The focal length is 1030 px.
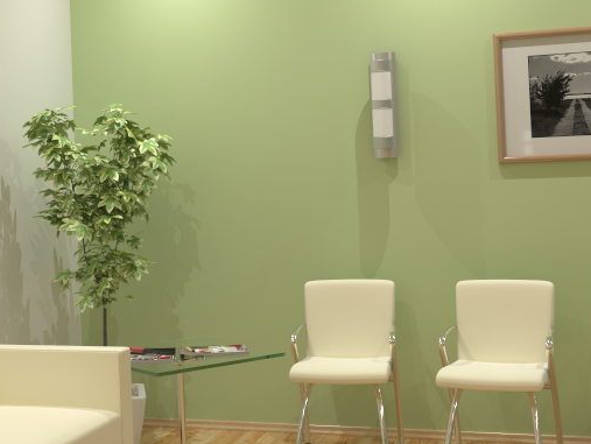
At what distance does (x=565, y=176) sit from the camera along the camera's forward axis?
18.1 feet

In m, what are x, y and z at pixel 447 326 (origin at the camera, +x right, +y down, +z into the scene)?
(0.82, 0.56, 5.73)

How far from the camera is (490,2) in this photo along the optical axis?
558cm

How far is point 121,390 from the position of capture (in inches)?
173

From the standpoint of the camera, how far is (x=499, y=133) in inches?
220

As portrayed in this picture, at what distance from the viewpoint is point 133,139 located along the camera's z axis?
5649 mm

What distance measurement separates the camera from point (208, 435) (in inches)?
235

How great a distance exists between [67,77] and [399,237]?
7.27 feet

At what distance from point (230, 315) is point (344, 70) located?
1.56 m

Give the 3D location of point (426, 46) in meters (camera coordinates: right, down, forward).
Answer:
(0.71, -0.97, 5.68)

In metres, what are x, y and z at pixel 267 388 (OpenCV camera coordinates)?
(-0.16, 0.95, 6.01)

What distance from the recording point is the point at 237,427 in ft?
19.9

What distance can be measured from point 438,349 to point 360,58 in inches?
65.0

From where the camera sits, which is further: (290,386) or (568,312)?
(290,386)

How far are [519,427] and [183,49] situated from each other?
9.25 ft

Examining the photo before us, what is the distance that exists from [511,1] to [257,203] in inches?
70.4

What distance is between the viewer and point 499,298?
5.44m

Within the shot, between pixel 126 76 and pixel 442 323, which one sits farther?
pixel 126 76

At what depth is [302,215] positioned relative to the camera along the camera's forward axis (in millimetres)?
5906

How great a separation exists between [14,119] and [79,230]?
77 cm

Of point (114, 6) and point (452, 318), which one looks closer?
point (452, 318)
